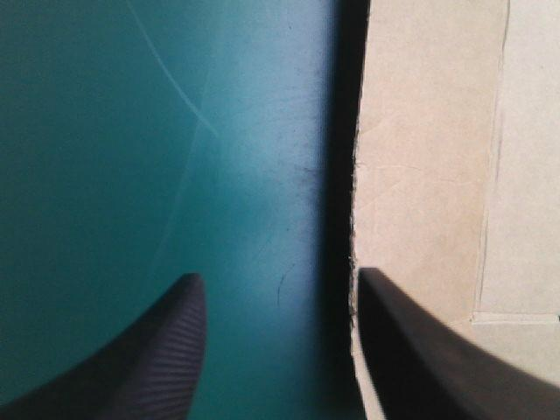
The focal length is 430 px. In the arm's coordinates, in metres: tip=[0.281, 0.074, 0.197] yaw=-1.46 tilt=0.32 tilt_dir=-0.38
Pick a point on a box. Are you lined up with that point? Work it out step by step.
Box: at (429, 157)
Where the gripper would land: (244, 225)
Gap right in the picture ≈ 0.110 m
Gap up in the picture ≈ 0.035 m
Picture right, in the arm's axes = (cos(yaw), sin(yaw)) = (cos(-1.46), sin(-1.46)) = (0.111, -0.994)
Picture up, in the arm's axes = (-sin(yaw), cos(yaw)) = (0.994, 0.111)
Move = gap right * picture right + gap up * picture up = 0.110 * (0.111, -0.994) + 0.035 * (0.994, 0.111) = (0.047, -0.105) m
New position = tip + move = (0.281, 0.074) + (0.047, -0.105) = (0.328, -0.031) m
Distance to move = sqrt(0.047^2 + (-0.105)^2) = 0.115 m
Lined up (within 0.02 m)? 0.115 >= 0.02, so no
